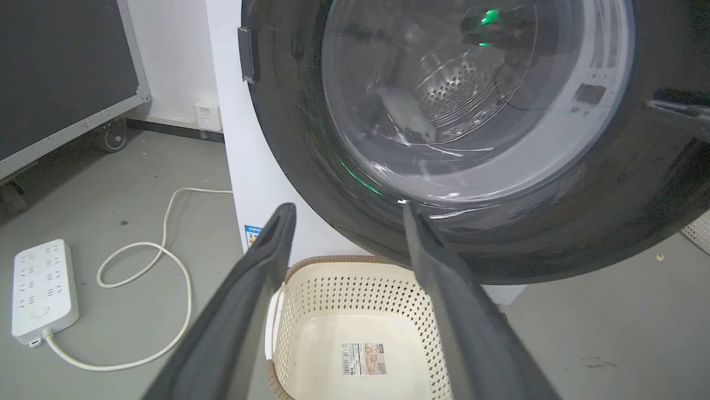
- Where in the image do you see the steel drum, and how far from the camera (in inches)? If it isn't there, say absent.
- (x=460, y=89), 15.7 inches
